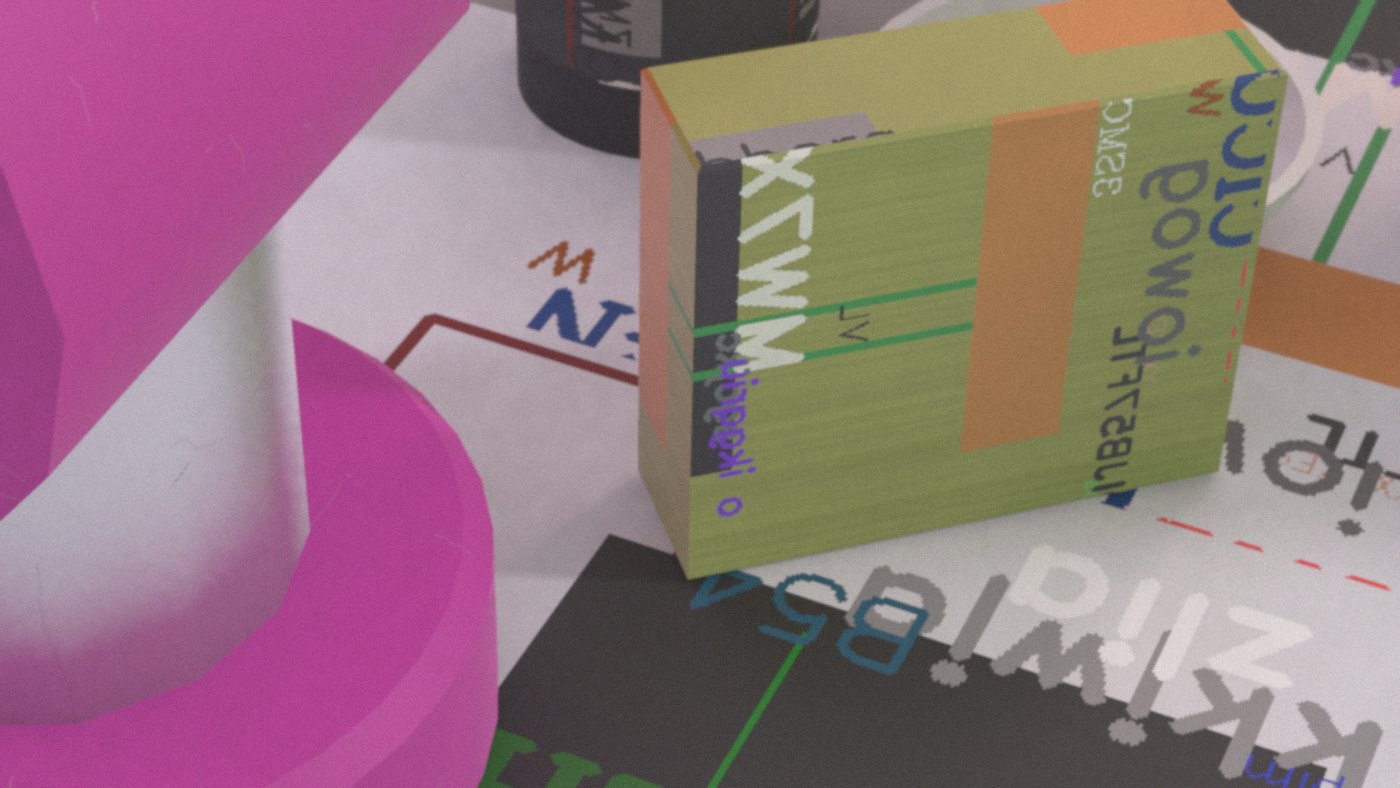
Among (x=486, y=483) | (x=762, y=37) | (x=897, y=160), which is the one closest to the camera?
(x=897, y=160)

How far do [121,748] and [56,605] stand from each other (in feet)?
0.072

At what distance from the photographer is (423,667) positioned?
379mm

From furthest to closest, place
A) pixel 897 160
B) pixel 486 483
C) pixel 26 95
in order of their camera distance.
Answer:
pixel 486 483
pixel 897 160
pixel 26 95

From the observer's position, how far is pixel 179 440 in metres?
0.351

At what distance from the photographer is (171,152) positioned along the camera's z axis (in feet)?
0.999

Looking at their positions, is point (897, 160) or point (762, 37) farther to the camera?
point (762, 37)

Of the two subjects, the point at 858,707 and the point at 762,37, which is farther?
the point at 762,37

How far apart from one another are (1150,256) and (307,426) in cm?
12.5

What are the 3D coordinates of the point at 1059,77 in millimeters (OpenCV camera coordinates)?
(51, -45, 411)

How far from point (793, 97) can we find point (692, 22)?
0.344ft

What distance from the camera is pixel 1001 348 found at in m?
0.431

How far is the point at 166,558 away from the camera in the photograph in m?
0.360

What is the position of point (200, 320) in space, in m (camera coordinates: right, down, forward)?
(-0.059, -0.009, 0.345)

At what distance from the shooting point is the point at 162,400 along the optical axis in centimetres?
34.5

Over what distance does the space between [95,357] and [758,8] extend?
231 mm

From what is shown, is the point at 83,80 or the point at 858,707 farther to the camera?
the point at 858,707

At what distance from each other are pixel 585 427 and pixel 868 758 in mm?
83

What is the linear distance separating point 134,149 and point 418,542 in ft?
0.357

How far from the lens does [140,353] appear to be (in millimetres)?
315

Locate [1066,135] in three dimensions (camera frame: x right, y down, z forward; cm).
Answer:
(5.1, -3.6, 40.9)

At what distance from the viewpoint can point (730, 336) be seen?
0.413 m

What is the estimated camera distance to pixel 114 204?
0.973 ft
